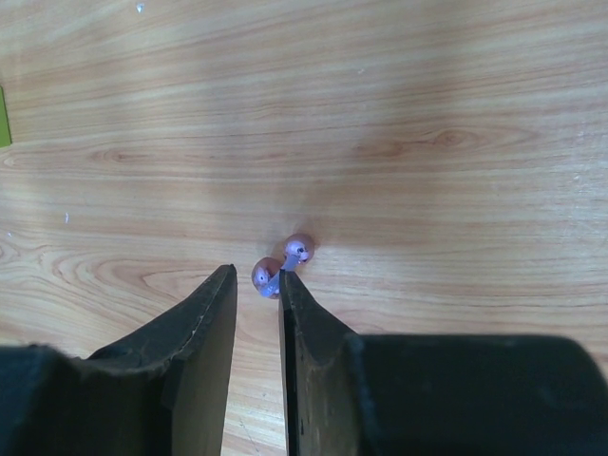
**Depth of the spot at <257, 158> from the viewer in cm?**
Around 16.1 cm

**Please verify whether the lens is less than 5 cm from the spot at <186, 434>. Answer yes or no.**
No

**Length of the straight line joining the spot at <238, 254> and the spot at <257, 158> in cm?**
Around 4.7 cm

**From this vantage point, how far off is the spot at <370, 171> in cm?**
Around 14.7 cm

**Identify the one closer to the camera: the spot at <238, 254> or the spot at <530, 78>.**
The spot at <530, 78>

